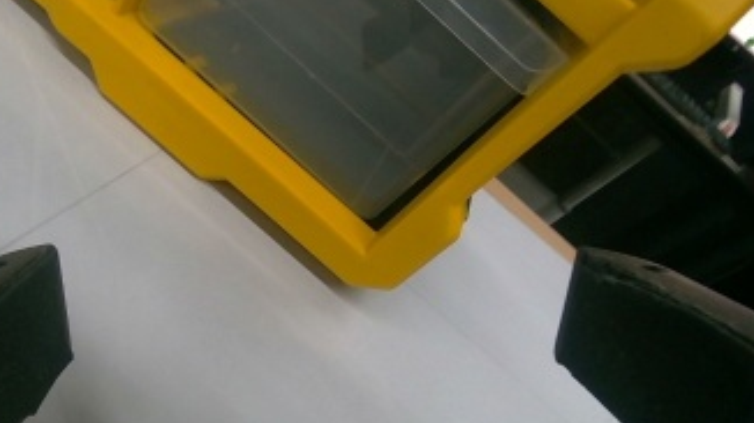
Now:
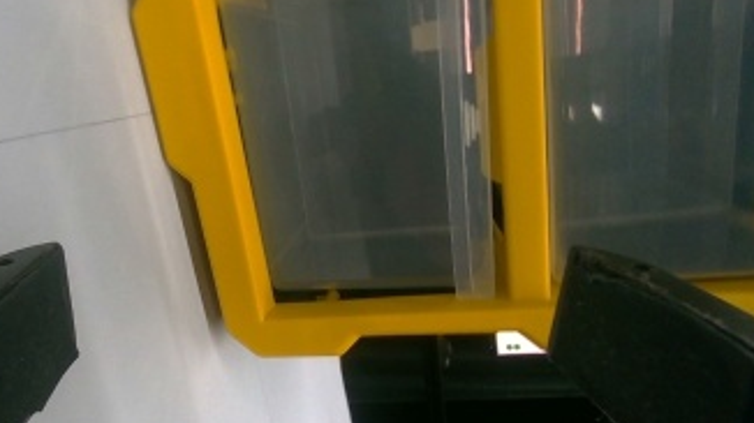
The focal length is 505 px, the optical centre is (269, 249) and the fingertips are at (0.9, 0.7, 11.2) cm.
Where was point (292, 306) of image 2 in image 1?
[390, 222]
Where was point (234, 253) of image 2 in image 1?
[298, 210]
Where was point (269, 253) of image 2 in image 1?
[341, 193]
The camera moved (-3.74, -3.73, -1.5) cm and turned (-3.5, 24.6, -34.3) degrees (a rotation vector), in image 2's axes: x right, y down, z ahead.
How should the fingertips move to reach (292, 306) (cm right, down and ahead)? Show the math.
In image 1: (390, 222)
Lens distortion: small
Without the rotation = (390, 222) rotated by (3.5, -24.6, 34.3) degrees = (186, 202)
Shift in x = 186 − 292 = -106 px
Pixels from centre = 186 − 269 = -83 px
Depth = (focal length × move right − pixels from centre × move ahead) ÷ shift = (505 × (-3.74) − (-83) × (-1.5)) ÷ (-106) = (-1888.7 − 124.5) ÷ (-106) = -2013.2 ÷ (-106) = 19.0 cm
Right of the camera = (x − centre x) × depth ÷ focal length = (292 − 269) × 19.0 ÷ 505 = 0.9 cm
Down from the camera = (y − centre y) × depth ÷ focal length = (306 − 249) × 19.0 ÷ 505 = 2.1 cm
From the fingertips = (right, down, depth) − fingertips = (0.9, 2.1, 19.0) − (0.9, 0.7, 11.2) = (0.0, 1.4, 7.8) cm
Would the fingertips close on that exact spot? no
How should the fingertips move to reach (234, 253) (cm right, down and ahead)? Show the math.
In image 1: (298, 210)
Lens distortion: small
Without the rotation = (298, 210) rotated by (3.5, -24.6, 34.3) degrees = (114, 135)
Shift in x = 114 − 234 = -120 px
Pixels from centre = 114 − 269 = -155 px
Depth = (focal length × move right − pixels from centre × move ahead) ÷ shift = (505 × (-3.74) − (-155) × (-1.5)) ÷ (-120) = (-1888.7 − 232.5) ÷ (-120) = -2121.2 ÷ (-120) = 17.7 cm
Right of the camera = (x − centre x) × depth ÷ focal length = (234 − 269) × 17.7 ÷ 505 = -1.2 cm
Down from the camera = (y − centre y) × depth ÷ focal length = (253 − 249) × 17.7 ÷ 505 = 0.1 cm
From the fingertips = (right, down, depth) − fingertips = (-1.2, 0.1, 17.7) − (0.9, 0.7, 11.2) = (-2.1, -0.6, 6.5) cm
Would the fingertips close on that exact spot? no
